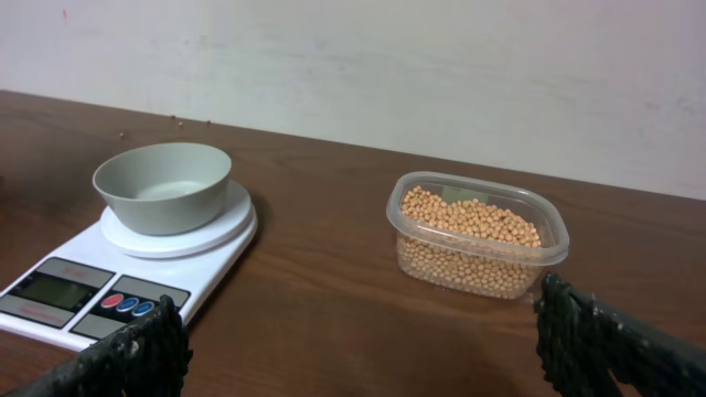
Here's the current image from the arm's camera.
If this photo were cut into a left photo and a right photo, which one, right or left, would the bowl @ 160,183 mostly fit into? left
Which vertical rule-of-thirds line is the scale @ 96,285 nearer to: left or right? left
